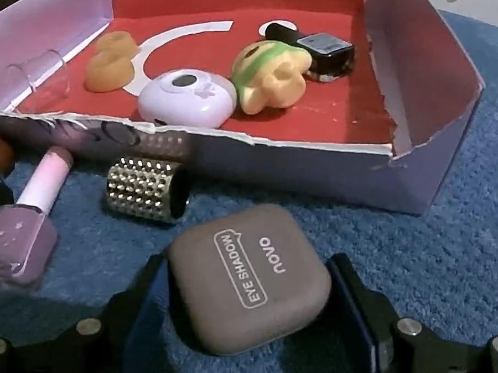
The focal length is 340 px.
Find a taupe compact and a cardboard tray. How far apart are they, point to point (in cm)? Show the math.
Taupe compact: pixel (253, 281), depth ≈ 10.3 cm
Cardboard tray: pixel (429, 82), depth ≈ 14.9 cm
Difference in the image plane ≈ 12.1 cm
Depth difference = 14.9 - 10.3 = 4.6 cm
Total distance = √(difference in the image plane² + depth difference²) = √(12.1² + 4.6²) = 12.9 cm
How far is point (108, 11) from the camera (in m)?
0.33
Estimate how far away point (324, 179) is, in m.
0.13
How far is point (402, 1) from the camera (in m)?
0.21
